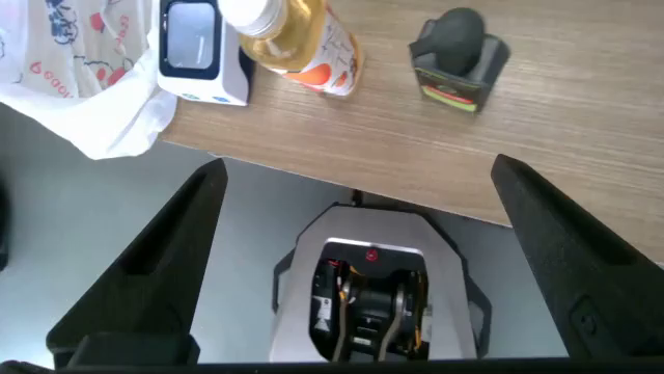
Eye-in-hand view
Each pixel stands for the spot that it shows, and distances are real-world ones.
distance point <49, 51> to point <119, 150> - 0.17 m
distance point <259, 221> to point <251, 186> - 0.13 m
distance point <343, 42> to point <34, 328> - 2.09 m
